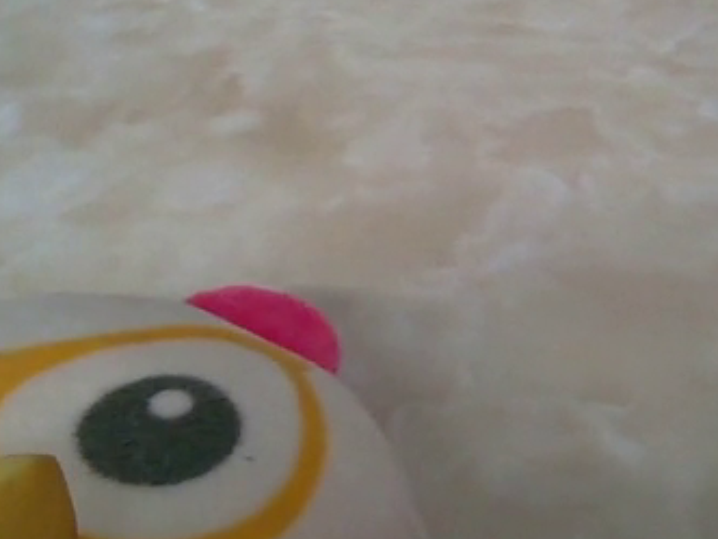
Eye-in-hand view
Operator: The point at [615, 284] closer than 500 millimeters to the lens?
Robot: yes
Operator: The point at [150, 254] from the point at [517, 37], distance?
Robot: approximately 146 millimeters
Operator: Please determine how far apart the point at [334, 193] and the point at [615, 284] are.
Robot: approximately 88 millimeters
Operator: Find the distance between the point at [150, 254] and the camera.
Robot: approximately 253 millimeters
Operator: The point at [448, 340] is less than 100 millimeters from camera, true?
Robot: no
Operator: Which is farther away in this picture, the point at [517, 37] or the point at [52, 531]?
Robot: the point at [517, 37]
